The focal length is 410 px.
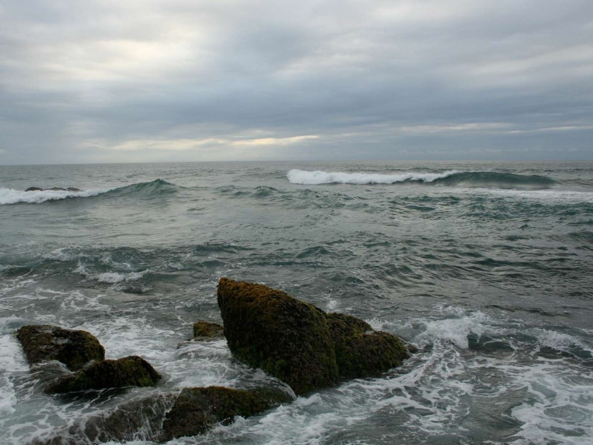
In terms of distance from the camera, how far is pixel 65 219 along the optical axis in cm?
1825

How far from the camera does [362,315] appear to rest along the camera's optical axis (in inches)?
296

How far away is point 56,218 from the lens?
18368 mm

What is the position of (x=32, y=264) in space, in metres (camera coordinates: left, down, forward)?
(6.83, 1.09, 10.08)

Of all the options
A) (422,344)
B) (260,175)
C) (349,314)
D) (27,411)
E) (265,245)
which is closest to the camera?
(27,411)

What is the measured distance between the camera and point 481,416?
176 inches

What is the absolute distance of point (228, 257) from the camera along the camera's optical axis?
1137 cm

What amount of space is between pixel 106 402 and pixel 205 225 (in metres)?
12.2

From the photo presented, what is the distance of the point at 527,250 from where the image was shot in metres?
12.4

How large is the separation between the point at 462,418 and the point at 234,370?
2.59 m

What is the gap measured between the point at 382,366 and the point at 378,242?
789 cm

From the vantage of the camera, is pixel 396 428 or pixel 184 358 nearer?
pixel 396 428

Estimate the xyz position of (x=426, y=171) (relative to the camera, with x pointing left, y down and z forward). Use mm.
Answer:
(-15667, -6204, 50722)

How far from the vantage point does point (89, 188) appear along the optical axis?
3609 cm

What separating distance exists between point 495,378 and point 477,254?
712 centimetres

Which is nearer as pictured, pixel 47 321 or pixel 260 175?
pixel 47 321

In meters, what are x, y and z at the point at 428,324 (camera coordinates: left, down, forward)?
(-2.20, 1.72, 7.03)

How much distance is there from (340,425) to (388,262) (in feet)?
23.4

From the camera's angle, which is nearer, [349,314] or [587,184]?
[349,314]

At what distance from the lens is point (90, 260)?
34.4 feet

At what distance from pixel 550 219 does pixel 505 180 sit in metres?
19.7

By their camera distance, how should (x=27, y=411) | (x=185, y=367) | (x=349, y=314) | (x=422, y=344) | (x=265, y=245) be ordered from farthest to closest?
(x=265, y=245)
(x=349, y=314)
(x=422, y=344)
(x=185, y=367)
(x=27, y=411)

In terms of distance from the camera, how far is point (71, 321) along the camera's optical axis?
6927 mm
